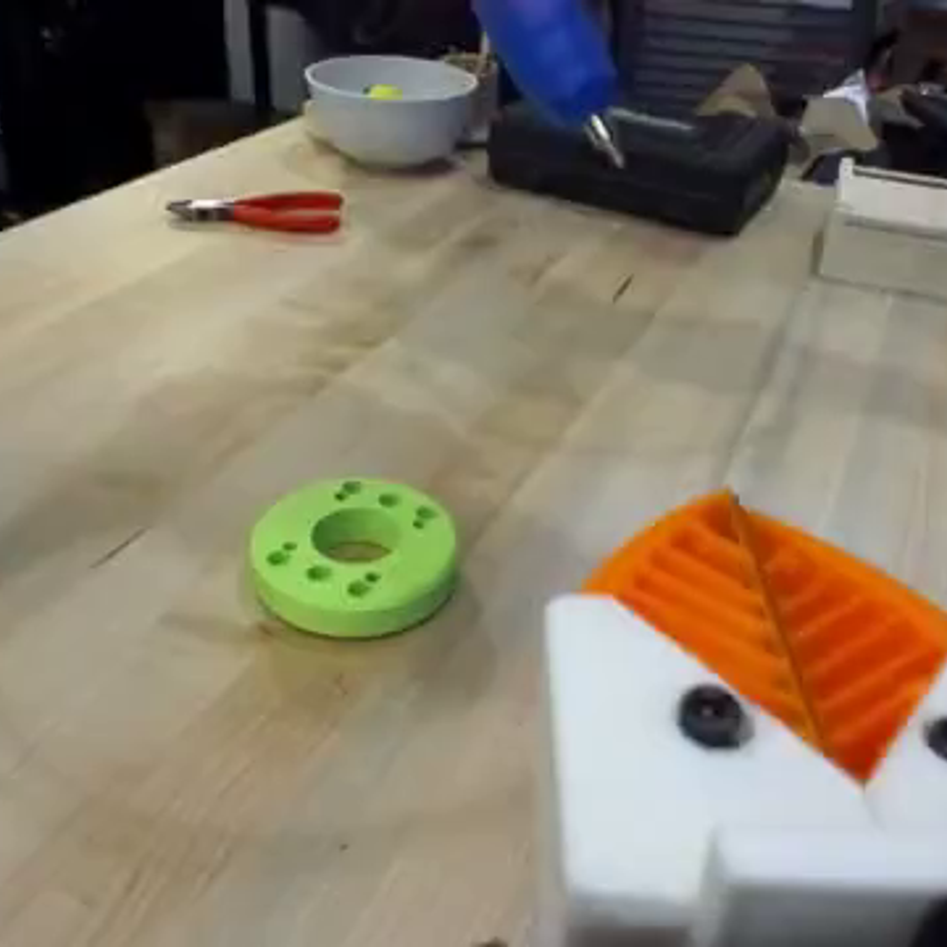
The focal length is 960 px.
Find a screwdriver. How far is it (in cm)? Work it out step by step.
Location: (548, 53)
Edges: (522, 93), (612, 63)
Apparent span = √((612 − 522)² + (93 − 63)²) = 95 px
True span ≈ 4.2 cm
Depth = focal length × true span / apparent span = 960 × 4.2 / 95 = 42.4 cm
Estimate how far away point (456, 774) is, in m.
0.34
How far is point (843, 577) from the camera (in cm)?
14.7
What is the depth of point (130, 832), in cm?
31.1
